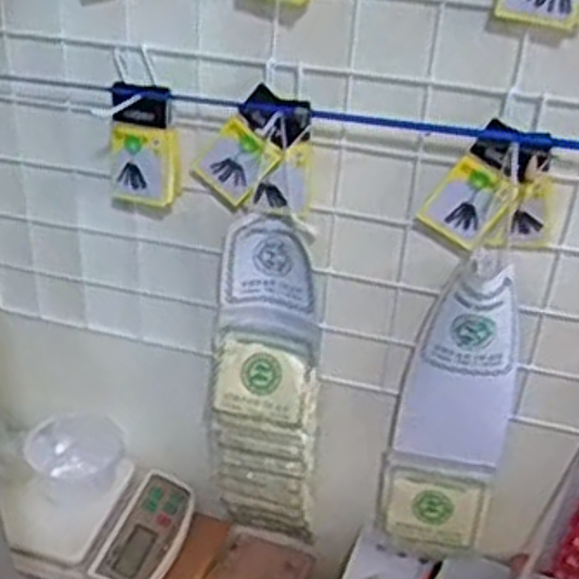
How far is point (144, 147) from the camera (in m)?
0.840
